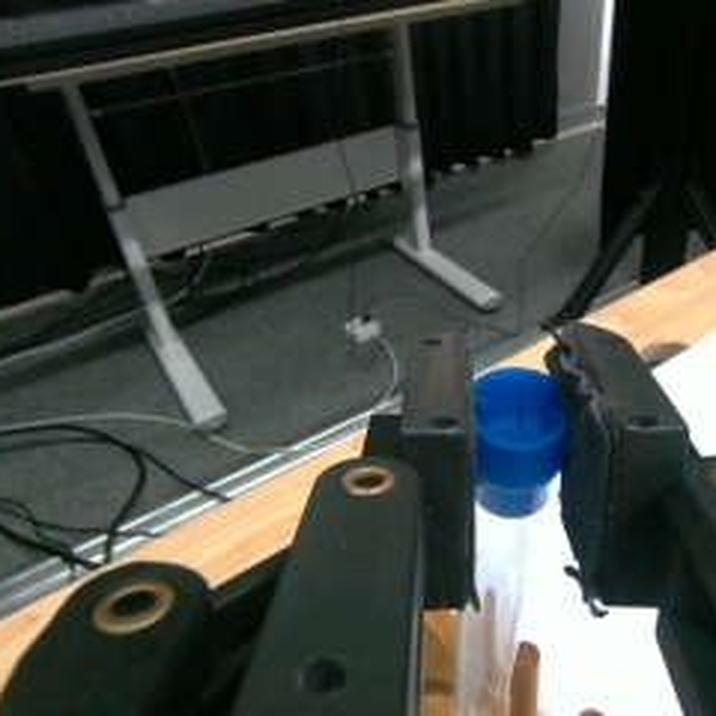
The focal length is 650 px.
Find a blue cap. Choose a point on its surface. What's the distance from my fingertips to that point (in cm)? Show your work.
Where the fingertips would meet: pixel (508, 401), depth ≈ 11.4 cm
Blue cap: pixel (520, 425), depth ≈ 9.4 cm
Ahead = object depth - fingertip depth = 9.4 - 11.4 = -2.0 cm
Right of the fingertips ≈ 0.0 cm
Down from the fingertips ≈ 0.2 cm
Straight-line distance = √(ahead² + right² + down²) = √((-2.0)² + 0.0² + 0.2²) = 2.0 cm
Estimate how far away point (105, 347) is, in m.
1.67
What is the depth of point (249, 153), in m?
1.81
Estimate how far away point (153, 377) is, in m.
1.54
